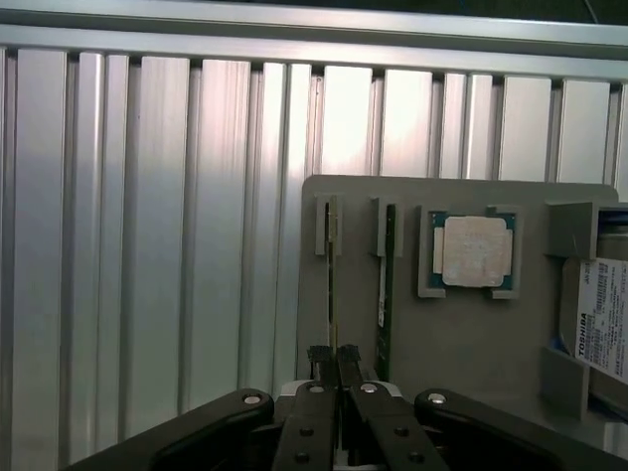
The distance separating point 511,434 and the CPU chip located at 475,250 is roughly seventeen centimetres.
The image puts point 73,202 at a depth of twenty-six centimetres.
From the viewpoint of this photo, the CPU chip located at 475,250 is twenty-four centimetres away.
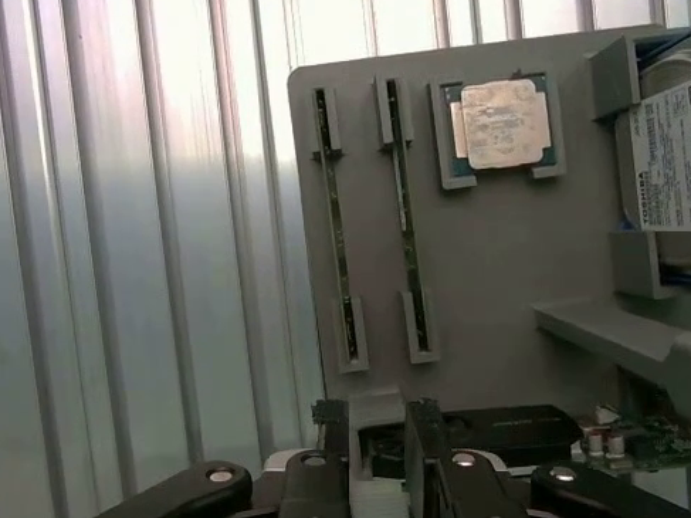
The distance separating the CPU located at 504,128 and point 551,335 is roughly eleven centimetres.
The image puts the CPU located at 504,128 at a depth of twenty-eight centimetres.
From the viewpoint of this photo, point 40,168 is thirty centimetres away.
